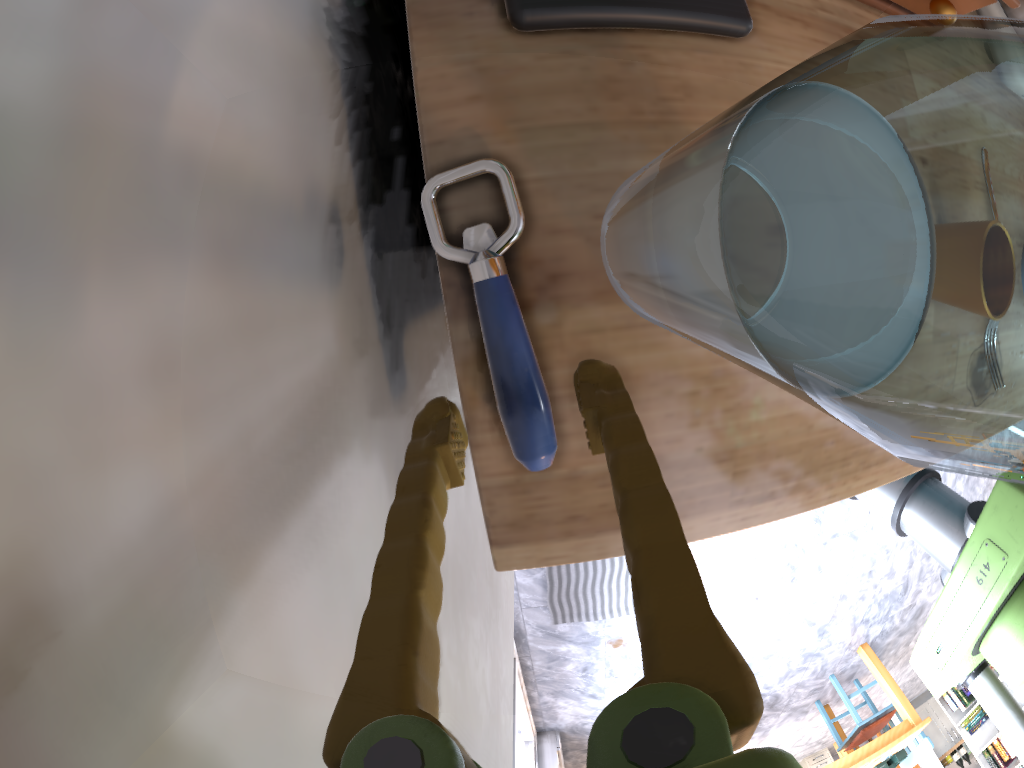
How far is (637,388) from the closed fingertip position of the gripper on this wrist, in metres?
0.063

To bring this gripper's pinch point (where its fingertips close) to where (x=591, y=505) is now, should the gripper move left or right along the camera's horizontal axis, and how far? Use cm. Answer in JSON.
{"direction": "right", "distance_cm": 3.9}

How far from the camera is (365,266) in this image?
0.741 ft

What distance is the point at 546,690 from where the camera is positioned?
154.7cm

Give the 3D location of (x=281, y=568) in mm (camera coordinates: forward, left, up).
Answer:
(111, 73, -59)

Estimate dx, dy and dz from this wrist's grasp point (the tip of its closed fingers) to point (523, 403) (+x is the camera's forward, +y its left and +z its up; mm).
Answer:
(3, -2, 2)

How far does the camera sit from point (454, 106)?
0.529 feet

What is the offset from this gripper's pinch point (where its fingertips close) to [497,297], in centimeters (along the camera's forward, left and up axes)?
(-0.3, 0.9, 4.6)

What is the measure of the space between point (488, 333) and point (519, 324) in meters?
0.013

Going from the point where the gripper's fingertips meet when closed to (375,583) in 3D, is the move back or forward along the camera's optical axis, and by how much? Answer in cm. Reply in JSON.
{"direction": "back", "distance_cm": 9.2}

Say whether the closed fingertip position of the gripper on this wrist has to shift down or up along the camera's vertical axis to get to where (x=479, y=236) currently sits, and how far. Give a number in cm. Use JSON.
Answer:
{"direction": "up", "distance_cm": 7.3}

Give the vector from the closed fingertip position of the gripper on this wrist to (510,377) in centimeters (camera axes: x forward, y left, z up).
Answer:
(0.2, 0.4, 1.3)

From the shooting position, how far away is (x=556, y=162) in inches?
6.65

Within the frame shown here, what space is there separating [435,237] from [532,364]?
0.228ft

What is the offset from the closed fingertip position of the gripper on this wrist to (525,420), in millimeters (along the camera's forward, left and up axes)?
(5, -3, -5)

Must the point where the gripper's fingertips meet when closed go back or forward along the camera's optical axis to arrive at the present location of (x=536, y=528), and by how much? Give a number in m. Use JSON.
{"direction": "forward", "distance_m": 0.048}

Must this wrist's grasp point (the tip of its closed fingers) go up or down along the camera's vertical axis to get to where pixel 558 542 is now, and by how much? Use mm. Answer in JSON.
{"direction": "down", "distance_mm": 78}

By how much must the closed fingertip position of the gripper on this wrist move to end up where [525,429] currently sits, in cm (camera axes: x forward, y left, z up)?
(0.6, -0.3, -0.9)

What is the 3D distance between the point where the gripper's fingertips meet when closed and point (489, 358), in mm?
25

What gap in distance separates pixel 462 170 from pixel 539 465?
0.134 meters
